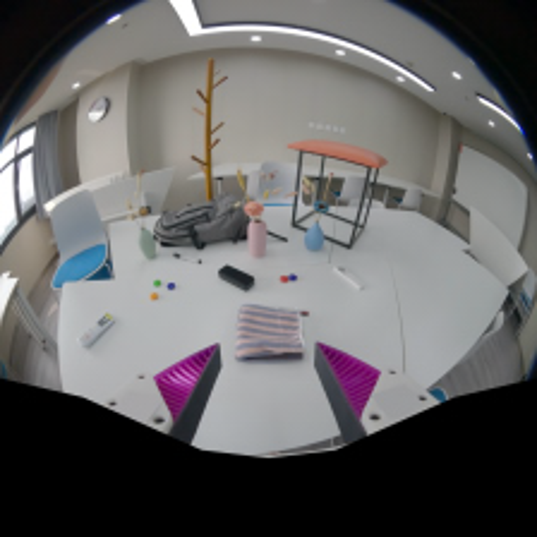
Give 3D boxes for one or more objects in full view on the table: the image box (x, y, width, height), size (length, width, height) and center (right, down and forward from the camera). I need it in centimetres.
- striped folded cloth: [235, 304, 69, 56]; [17.0, 16.3, 4.5]; [0.2, 17.3, 54.5] cm

